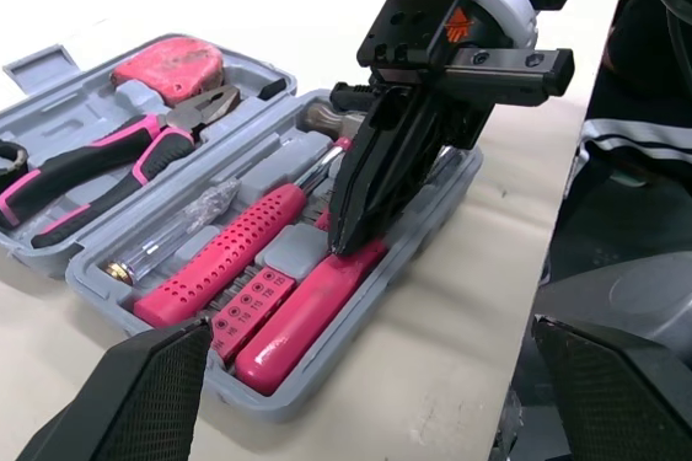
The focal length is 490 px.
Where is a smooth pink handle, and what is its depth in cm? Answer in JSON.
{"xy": [277, 349], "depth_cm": 17.9}
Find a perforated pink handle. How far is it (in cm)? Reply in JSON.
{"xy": [181, 296], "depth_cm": 19.6}
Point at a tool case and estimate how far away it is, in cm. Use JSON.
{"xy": [74, 106], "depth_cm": 28.6}
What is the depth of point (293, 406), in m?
0.168
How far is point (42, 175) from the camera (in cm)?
23.6
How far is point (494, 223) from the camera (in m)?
0.240
